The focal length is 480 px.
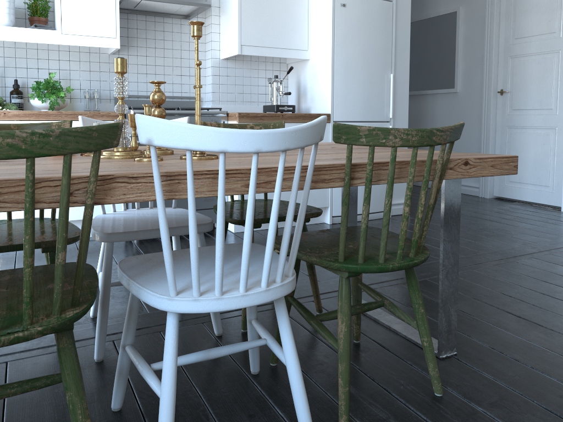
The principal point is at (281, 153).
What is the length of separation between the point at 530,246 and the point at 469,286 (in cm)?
105

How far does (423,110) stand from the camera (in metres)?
6.01

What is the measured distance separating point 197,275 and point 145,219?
0.90m

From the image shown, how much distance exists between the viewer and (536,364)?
5.45 feet

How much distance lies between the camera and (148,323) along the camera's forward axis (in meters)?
1.95

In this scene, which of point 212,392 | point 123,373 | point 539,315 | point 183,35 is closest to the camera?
point 123,373

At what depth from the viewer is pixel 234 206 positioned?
7.11 feet

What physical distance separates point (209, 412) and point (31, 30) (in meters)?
2.80

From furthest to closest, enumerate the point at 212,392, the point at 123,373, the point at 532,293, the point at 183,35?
the point at 183,35 → the point at 532,293 → the point at 212,392 → the point at 123,373

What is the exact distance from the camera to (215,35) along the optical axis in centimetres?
404

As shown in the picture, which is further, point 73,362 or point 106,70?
point 106,70

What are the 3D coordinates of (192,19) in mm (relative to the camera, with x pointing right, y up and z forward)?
(-752, 1128, 4078)

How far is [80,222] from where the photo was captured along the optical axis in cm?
336

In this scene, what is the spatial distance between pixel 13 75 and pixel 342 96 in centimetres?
244

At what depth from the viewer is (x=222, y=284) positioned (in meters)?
1.07

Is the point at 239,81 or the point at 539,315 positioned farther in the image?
the point at 239,81

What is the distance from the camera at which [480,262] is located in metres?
2.82

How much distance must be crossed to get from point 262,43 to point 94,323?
2.50 meters

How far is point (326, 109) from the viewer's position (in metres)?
3.83

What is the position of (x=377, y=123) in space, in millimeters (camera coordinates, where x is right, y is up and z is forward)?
(793, 246, 3980)

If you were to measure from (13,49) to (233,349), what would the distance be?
309 cm

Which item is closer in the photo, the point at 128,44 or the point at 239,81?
the point at 128,44

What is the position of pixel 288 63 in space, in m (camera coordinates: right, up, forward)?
(0.07, 0.80, 4.33)
